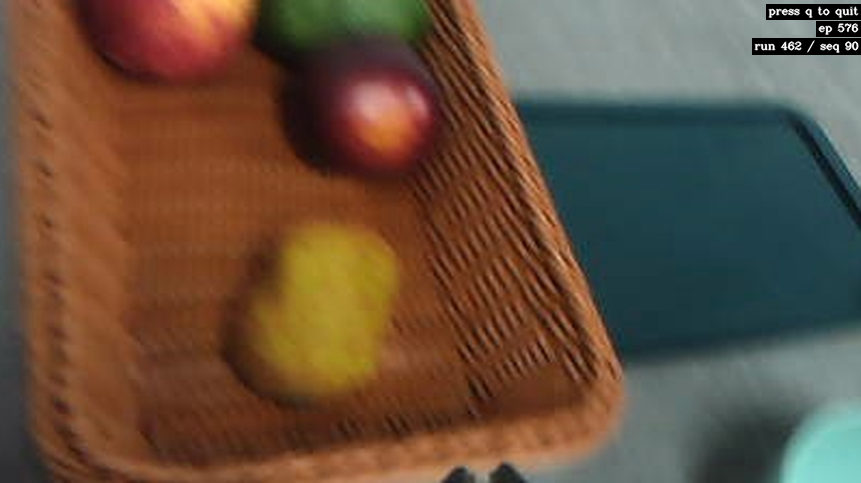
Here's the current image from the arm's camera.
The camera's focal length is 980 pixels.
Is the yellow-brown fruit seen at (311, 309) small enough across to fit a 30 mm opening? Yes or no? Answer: no
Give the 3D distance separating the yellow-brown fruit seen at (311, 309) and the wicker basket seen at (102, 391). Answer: 70 mm
